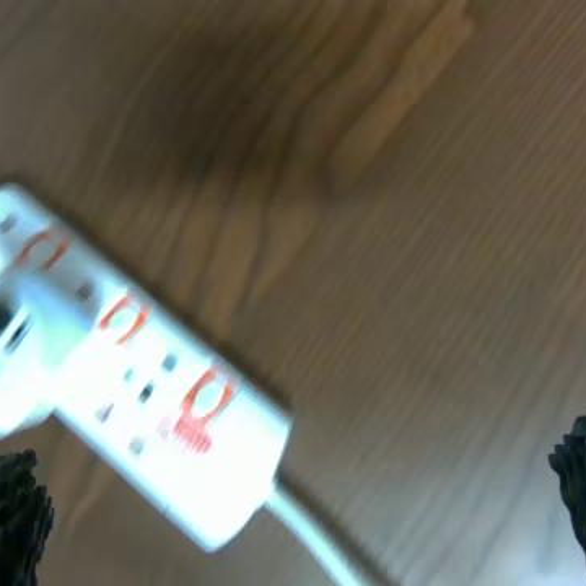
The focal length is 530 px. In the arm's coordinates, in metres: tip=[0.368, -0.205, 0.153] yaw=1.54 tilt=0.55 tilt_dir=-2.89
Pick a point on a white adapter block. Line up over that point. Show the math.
White adapter block: pixel (96, 360)
Spot straight below the gripper: (336, 397)
Gap right in the picture ≈ -0.110 m
Gap up in the picture ≈ 0.018 m
Picture right, in the arm's axes = (cos(yaw), sin(yaw)) = (cos(1.54), sin(1.54)) = (0.031, 1.000)
Picture up, in the arm's axes = (-sin(yaw), cos(yaw)) = (-1.000, 0.031)
Move = gap right × picture right + gap up × picture up = -0.110 × (0.031, 1.000) + 0.018 × (-1.000, 0.031) = (-0.021, -0.109) m
New position = tip + move = (0.368, -0.205) + (-0.021, -0.109) = (0.347, -0.314) m
Length of the move = √((-0.021)² + (-0.109)²) = 0.111 m
Lined up to begin with (within 0.02 m)? 0.111 ≥ 0.02, so no
